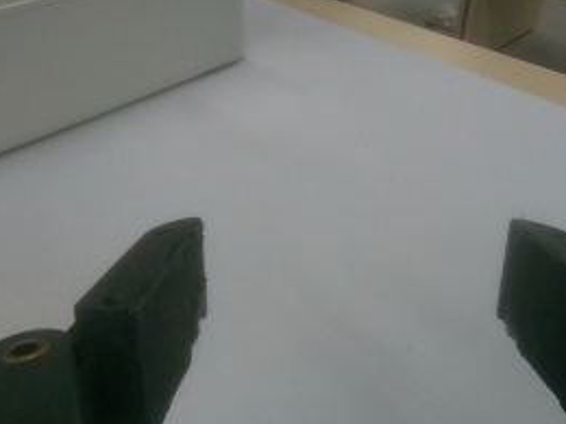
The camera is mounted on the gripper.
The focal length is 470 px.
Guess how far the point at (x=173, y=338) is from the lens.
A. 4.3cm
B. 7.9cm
B
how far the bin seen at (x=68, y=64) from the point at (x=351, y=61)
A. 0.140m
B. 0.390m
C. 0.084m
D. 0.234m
D
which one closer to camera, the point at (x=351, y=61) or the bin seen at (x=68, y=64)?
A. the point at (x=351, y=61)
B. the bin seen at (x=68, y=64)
B
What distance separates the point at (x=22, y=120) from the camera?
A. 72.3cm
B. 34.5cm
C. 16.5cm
B
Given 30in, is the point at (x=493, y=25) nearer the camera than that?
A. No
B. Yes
A
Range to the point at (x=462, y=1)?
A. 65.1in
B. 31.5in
A
